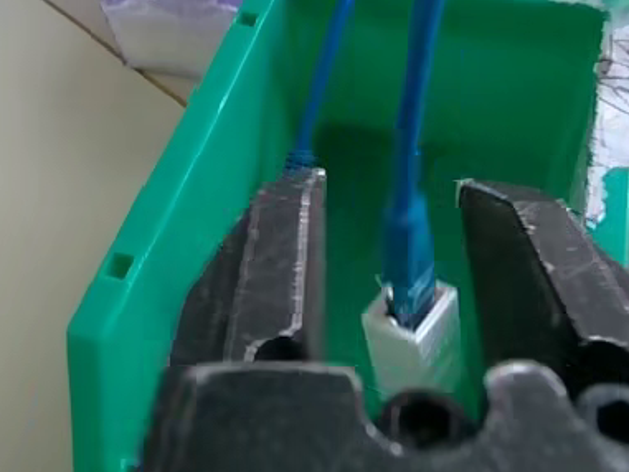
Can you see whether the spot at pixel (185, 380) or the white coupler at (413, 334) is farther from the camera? white coupler at (413, 334)
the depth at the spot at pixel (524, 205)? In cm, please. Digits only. 8.5
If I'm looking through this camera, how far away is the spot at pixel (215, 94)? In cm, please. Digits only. 18.5
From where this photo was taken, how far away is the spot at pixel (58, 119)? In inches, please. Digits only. 11.8
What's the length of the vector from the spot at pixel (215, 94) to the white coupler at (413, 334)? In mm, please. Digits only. 91
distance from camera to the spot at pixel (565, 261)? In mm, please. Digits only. 74
